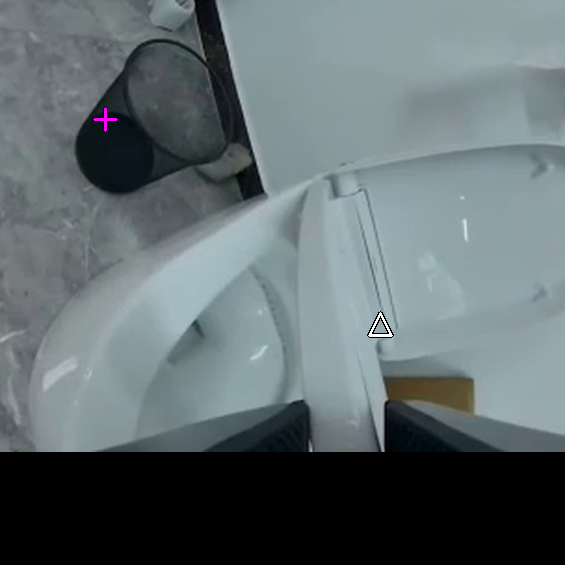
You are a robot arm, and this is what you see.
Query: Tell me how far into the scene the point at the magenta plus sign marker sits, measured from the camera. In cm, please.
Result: 57.6 cm
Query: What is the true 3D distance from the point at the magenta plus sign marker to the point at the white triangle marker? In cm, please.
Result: 71.3 cm
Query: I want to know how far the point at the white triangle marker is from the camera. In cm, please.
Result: 49.5 cm
